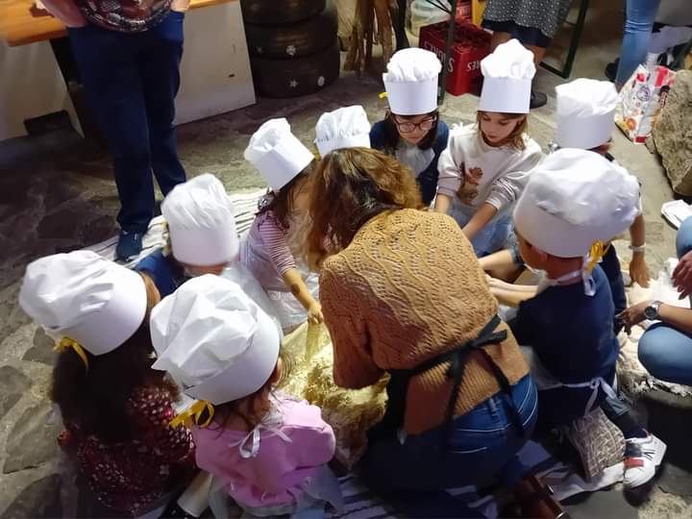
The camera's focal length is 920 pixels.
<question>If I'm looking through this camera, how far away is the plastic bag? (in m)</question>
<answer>3.52</answer>
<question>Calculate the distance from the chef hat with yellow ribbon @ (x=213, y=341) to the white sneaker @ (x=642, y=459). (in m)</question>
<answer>1.17</answer>
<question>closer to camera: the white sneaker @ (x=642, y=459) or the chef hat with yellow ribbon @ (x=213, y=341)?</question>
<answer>chef hat with yellow ribbon</answer>
